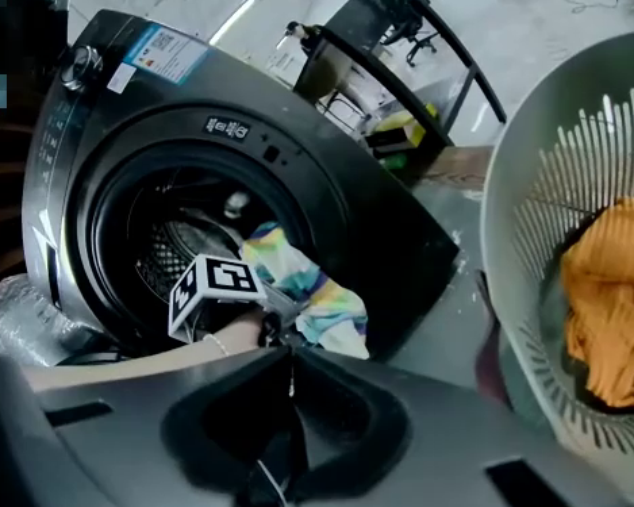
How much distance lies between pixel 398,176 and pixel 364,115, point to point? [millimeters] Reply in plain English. The distance of pixel 398,176 from pixel 364,115 is about 444 mm.
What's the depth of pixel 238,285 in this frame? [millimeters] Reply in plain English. In camera coordinates, pixel 238,285 has a depth of 188 mm.
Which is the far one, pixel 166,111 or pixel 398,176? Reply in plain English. In terms of distance to the camera, between pixel 166,111 and pixel 398,176 the larger belongs to pixel 398,176.
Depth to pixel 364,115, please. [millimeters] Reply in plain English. The camera is separated from pixel 364,115 by 932 mm.
